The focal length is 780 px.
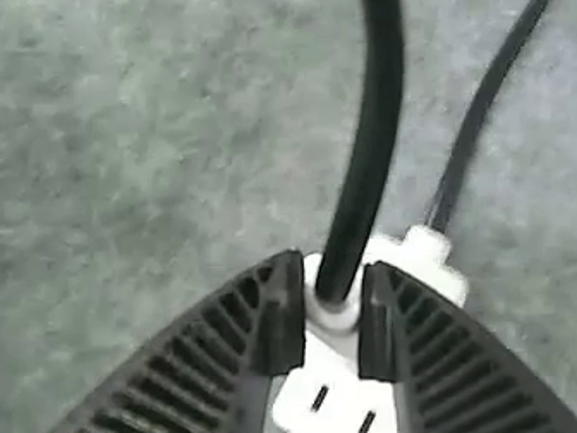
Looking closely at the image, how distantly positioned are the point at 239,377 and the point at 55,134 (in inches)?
5.91

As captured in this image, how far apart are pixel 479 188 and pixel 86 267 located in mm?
110

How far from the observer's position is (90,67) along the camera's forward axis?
0.236 meters

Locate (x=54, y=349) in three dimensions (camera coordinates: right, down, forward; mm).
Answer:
(-62, 35, 218)

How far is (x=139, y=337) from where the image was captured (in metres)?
0.218

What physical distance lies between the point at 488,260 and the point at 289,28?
0.092 metres

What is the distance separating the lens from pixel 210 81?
0.762ft

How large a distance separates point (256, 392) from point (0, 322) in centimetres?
13.6

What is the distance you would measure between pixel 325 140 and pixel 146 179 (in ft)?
0.171

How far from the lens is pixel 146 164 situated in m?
0.228

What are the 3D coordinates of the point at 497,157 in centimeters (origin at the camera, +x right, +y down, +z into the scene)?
(5.7, -1.6, 21.0)

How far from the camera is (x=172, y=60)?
0.235 m

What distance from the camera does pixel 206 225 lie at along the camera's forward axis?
223 mm

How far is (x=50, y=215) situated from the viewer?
8.92 inches

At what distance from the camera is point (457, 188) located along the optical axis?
210mm

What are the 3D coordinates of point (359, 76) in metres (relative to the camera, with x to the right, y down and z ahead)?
(0.021, -0.042, 0.228)

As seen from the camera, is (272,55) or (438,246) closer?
(438,246)

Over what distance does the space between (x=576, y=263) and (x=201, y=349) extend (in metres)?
0.132

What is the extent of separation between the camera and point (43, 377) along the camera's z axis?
0.711ft
